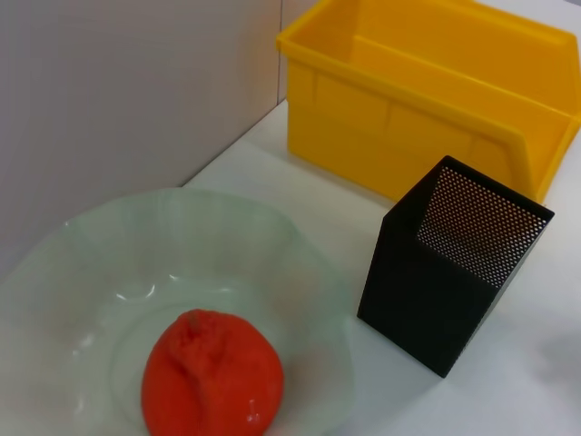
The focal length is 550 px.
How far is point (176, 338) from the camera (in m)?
0.30
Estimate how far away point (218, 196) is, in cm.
39.2
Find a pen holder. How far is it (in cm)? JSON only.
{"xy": [454, 263], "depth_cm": 29.5}
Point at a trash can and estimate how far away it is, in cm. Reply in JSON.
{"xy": [427, 82], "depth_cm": 50.4}
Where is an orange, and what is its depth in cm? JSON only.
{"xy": [213, 382], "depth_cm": 29.6}
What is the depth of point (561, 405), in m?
0.36
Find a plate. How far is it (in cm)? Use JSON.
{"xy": [92, 263], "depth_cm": 37.6}
